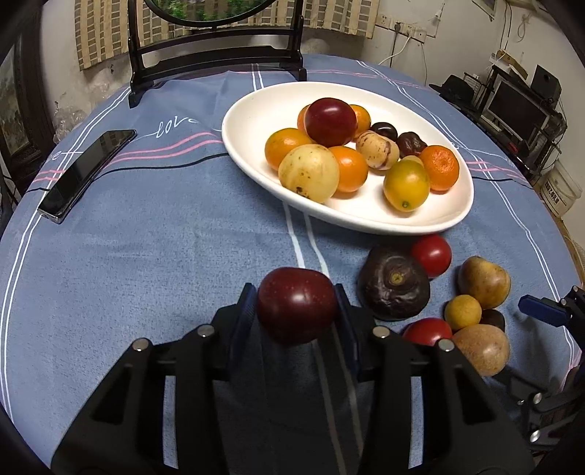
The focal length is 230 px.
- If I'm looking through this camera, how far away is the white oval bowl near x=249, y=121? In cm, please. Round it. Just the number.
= 21
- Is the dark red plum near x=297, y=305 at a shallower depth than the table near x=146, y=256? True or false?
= True.
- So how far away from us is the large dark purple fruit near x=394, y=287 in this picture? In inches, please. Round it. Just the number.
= 4
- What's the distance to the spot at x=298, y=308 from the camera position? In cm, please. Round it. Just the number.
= 9
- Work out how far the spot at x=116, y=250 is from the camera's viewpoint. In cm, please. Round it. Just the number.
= 13
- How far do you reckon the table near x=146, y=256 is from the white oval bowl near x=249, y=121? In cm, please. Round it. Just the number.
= 16
